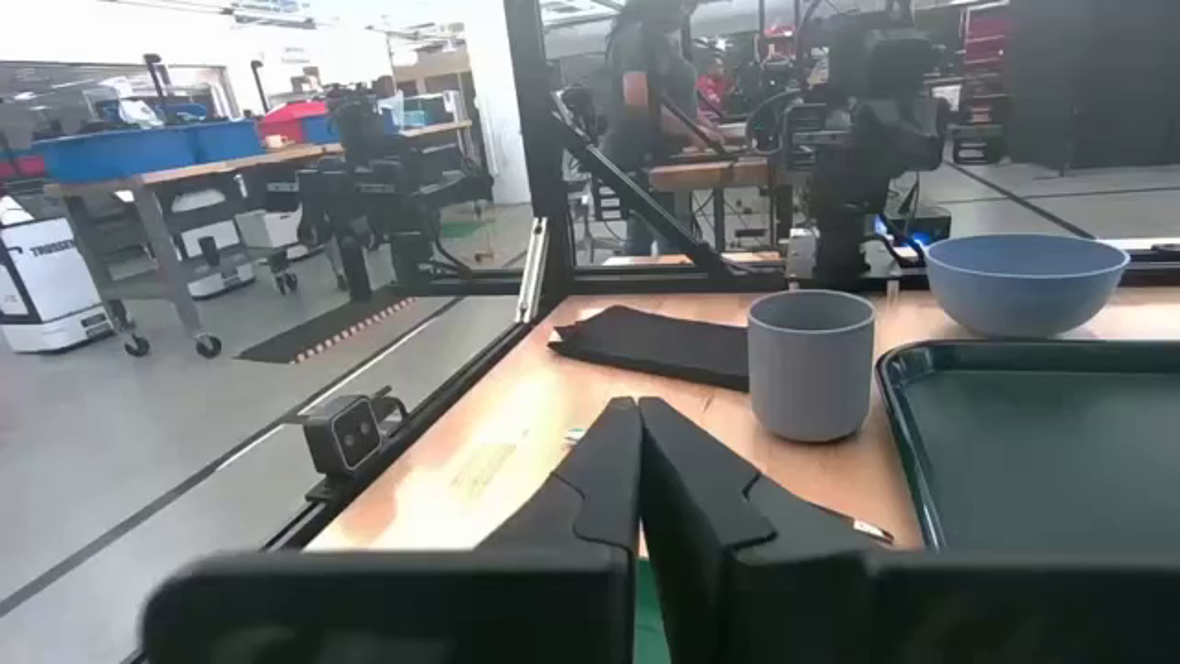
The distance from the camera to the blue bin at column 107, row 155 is 7.3 ft.
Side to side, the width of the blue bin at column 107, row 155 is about 0.5 ft.
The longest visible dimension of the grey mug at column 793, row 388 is 0.4 ft.
